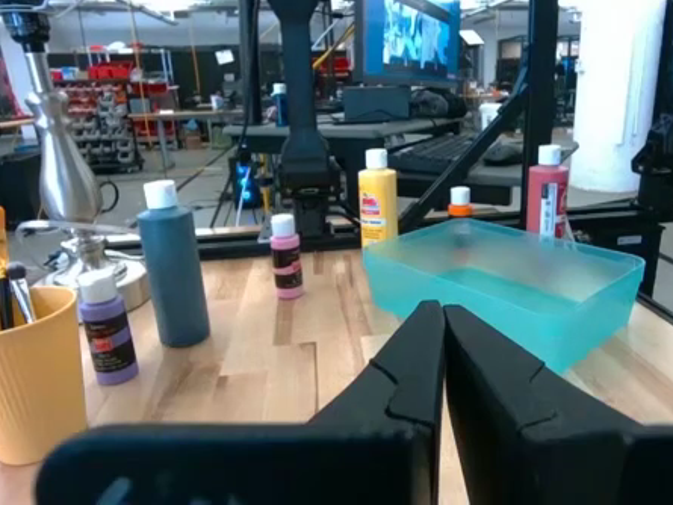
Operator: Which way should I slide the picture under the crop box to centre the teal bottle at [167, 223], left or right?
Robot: right
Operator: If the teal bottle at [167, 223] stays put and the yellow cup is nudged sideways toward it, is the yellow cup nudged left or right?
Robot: right
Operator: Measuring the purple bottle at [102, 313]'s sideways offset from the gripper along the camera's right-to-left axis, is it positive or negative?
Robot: positive
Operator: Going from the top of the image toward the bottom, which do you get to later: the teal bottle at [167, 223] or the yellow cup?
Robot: the yellow cup
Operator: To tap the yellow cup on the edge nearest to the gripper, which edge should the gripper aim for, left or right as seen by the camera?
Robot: right
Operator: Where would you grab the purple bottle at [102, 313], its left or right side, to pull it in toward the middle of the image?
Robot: right
